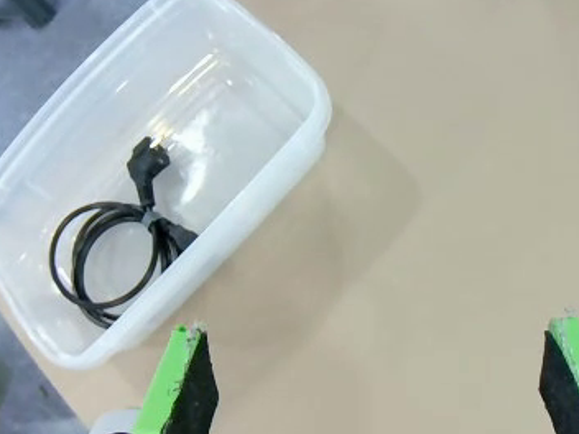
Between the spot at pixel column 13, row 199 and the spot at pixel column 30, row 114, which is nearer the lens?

spot at pixel column 13, row 199

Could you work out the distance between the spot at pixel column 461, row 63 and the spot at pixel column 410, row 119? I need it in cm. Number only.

8.0

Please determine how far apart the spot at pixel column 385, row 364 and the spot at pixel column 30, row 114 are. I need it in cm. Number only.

164.6

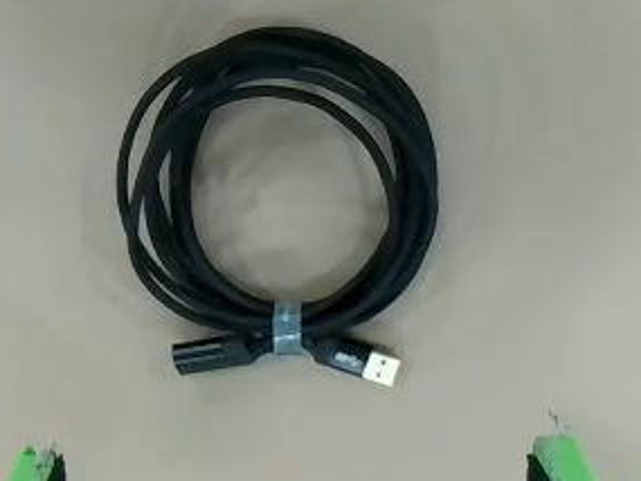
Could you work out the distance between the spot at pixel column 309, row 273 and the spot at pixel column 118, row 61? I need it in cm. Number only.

11.9

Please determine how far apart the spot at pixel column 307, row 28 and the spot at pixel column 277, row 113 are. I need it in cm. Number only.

3.8

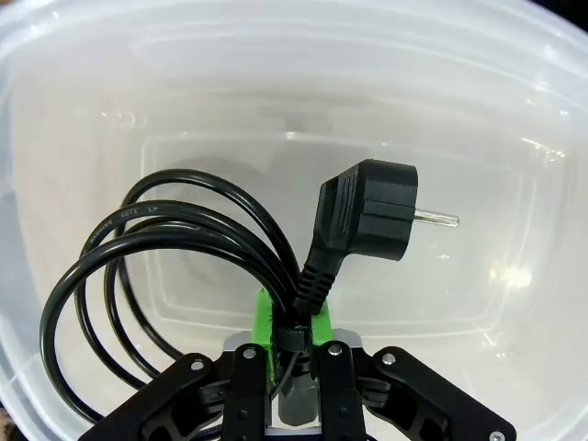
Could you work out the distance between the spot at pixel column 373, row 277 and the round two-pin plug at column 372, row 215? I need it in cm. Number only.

9.7

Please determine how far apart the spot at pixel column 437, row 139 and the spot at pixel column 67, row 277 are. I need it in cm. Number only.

19.0

